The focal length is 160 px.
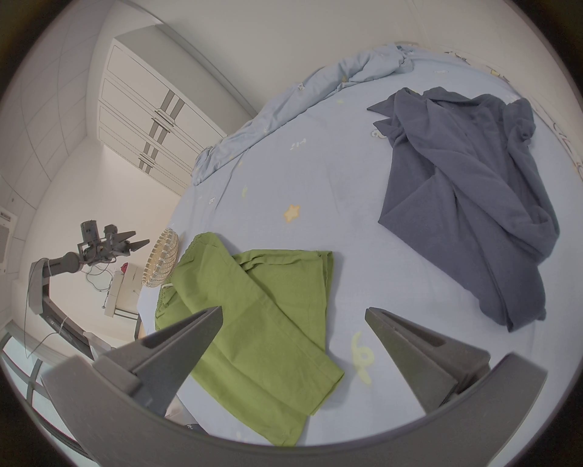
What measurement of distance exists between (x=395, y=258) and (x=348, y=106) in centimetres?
44.4

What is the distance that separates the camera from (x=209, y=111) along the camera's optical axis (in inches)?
39.75

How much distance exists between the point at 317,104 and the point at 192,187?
1.055 meters

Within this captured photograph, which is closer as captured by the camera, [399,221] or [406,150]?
[399,221]

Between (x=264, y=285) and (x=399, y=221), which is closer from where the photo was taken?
(x=399, y=221)

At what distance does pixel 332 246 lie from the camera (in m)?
0.202

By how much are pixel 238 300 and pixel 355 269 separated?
0.172 m

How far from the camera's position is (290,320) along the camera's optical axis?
0.590ft

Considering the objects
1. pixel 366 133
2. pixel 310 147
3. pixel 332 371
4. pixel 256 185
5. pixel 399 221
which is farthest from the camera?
pixel 256 185

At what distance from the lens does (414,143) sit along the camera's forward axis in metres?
0.174

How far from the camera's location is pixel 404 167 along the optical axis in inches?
7.19

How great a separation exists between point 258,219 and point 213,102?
1448mm

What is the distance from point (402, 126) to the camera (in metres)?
0.194

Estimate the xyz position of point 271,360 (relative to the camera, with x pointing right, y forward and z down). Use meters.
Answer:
(-0.023, 0.152, 0.147)

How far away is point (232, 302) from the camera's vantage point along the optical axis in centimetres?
22.3

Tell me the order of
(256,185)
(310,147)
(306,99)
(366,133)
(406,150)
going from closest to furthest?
(406,150) → (366,133) → (310,147) → (256,185) → (306,99)

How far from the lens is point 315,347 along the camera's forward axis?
0.146 meters

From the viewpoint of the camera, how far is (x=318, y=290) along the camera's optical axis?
0.572 ft

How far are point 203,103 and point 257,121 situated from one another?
85.6 centimetres

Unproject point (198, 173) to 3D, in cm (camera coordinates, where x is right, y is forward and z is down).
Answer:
(-64.5, 95.9, -42.1)

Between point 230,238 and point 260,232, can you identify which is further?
point 230,238

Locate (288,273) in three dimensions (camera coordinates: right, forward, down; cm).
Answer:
(-0.3, 20.9, 5.3)

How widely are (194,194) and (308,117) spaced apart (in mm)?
797
